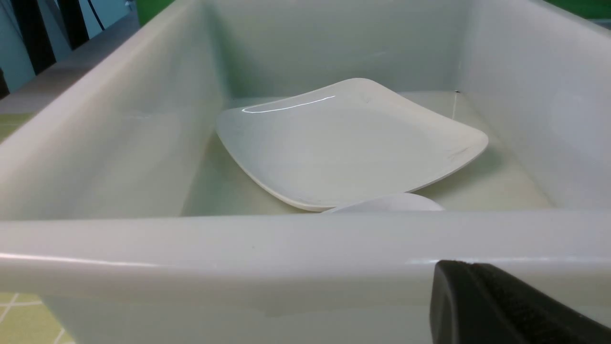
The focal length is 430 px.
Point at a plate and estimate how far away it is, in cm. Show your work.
Location: (338, 146)
Edge pixels: (240, 166), (451, 119)
Size in pixels = √((451 − 240)² + (166 − 119)²) = 216 px
Actual size ≈ 24.2 cm
Depth = focal length × actual size ÷ size in pixels = 430 × 24.2 ÷ 216 = 48.2 cm
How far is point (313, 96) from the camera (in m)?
0.59
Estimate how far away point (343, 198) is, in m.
0.40
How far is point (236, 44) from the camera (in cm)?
58.0
